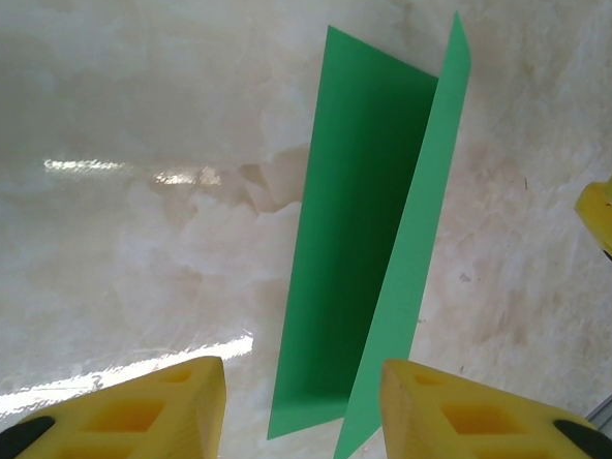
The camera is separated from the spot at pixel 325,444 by 216 millimeters.
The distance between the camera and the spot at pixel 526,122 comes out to 293 millimeters.
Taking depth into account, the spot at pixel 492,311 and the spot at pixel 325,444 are 166 millimeters apart.
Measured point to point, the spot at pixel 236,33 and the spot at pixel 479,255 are 216 millimeters apart.
